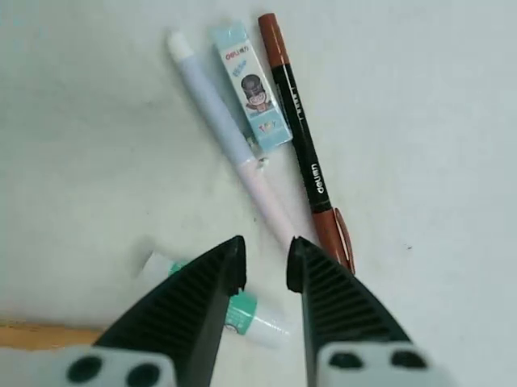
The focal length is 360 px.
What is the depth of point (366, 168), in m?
0.195
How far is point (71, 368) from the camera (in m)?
0.072
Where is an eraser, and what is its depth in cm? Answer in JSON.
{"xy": [251, 85], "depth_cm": 18.0}
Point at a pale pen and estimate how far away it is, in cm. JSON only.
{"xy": [222, 134], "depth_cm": 18.5}
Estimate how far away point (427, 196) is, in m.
0.198
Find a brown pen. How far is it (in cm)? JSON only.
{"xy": [304, 137], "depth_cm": 18.4}
